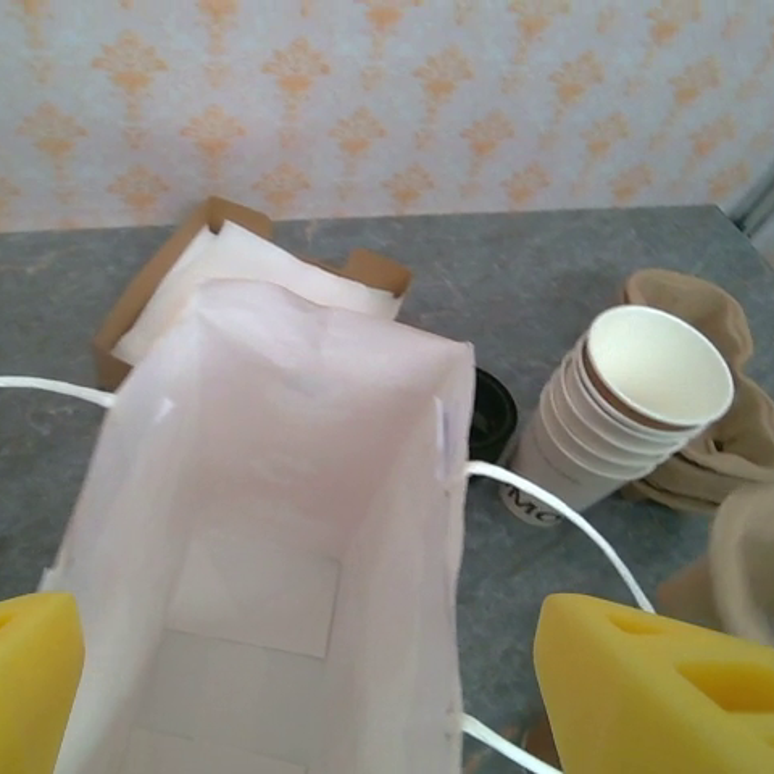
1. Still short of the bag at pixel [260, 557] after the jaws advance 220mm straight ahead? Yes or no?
yes
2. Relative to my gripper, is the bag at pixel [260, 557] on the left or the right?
left
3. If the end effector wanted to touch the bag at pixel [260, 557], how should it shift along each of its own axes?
35mm left, 239mm down, 292mm forward
